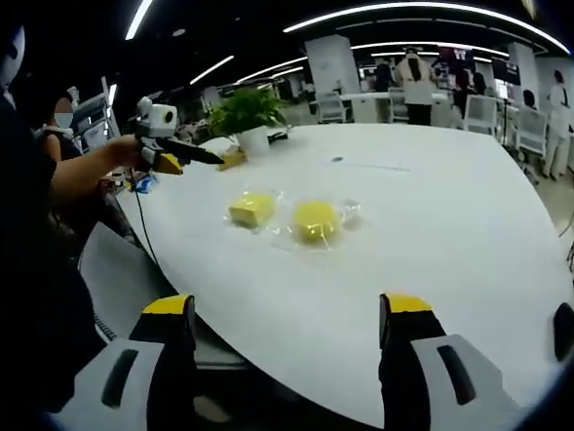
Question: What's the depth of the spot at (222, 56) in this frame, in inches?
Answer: 149.6 inches.

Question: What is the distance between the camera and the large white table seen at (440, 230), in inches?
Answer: 11.4 inches.

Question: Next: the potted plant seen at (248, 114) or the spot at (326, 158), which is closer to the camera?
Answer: The spot at (326, 158).

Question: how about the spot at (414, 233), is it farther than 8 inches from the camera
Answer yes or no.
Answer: Yes.

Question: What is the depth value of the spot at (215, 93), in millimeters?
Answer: 4708 millimeters.

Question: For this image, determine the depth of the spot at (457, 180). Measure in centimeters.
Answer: 38.8 centimeters.

